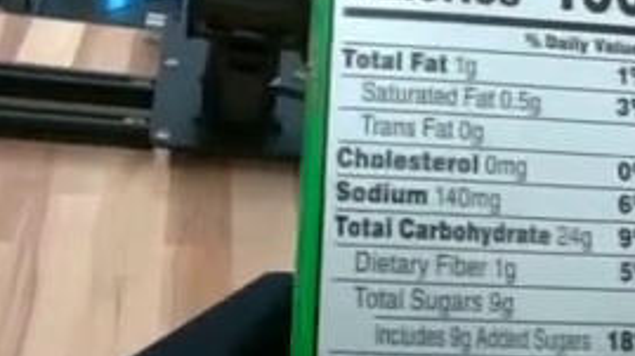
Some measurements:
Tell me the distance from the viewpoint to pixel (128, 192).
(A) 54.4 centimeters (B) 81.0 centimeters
A
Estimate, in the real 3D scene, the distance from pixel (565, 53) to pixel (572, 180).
1.4 centimeters
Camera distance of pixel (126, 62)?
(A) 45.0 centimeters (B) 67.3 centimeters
B
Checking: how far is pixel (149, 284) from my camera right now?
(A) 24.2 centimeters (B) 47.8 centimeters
B
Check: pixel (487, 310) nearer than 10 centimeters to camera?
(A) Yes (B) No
A
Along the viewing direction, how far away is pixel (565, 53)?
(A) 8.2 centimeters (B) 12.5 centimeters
A
